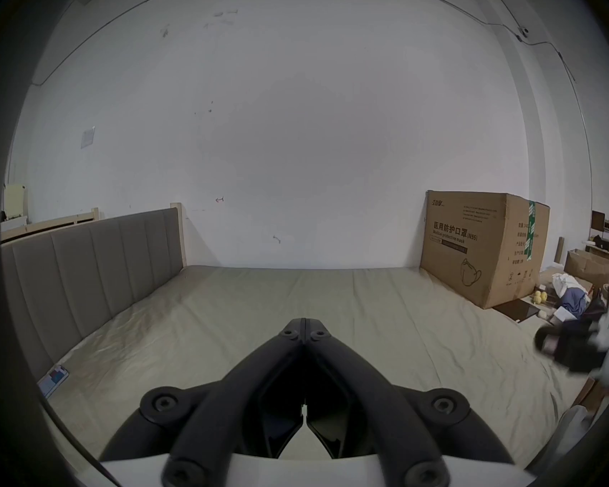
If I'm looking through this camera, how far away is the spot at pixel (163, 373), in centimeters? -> Roughly 36.0 centimeters.
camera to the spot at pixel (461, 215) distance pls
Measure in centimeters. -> 81.7 centimeters or so.
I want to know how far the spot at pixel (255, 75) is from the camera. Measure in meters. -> About 0.906 meters.
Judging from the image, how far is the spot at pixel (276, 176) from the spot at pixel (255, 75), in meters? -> Straight line: 0.660 meters.
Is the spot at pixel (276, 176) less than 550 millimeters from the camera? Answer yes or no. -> no
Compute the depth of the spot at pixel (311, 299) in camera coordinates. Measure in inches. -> Around 32.0 inches.
